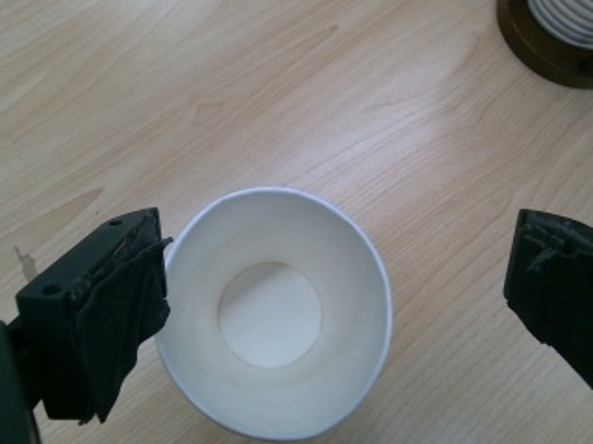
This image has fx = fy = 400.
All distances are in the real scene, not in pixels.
The distance from pixel (558, 47) to pixel (582, 211) is 4.2 inches.
In camera coordinates, pixel (123, 191) has a depth of 8.7 inches.
The vector from pixel (336, 119) to pixel (453, 291) has a length of 4.7 inches.
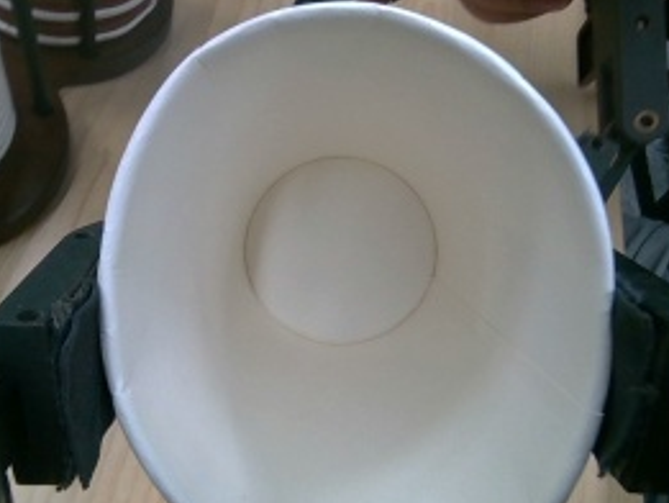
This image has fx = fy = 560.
The distance from pixel (601, 301) to pixel (598, 370) is 0.4 inches.
In camera coordinates, pixel (657, 101) has a depth of 5.5 inches.
The vector from pixel (657, 101) to pixel (447, 481) has a length of 4.2 inches.
